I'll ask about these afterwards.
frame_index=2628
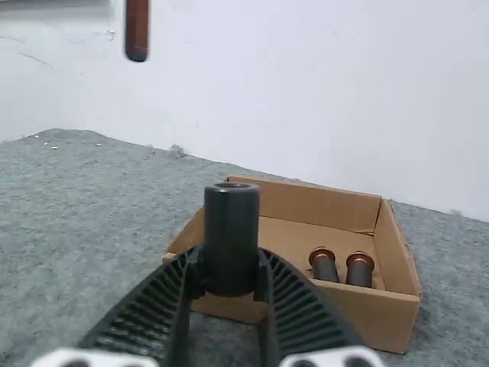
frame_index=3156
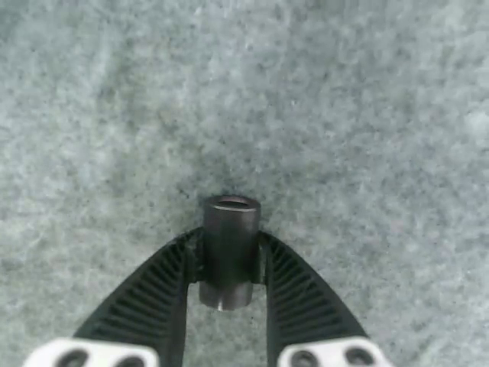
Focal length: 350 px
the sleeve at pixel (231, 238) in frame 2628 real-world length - 3.8 centimetres
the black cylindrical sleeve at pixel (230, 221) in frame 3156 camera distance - 10.6 centimetres
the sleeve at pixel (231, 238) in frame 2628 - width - 1.8 centimetres
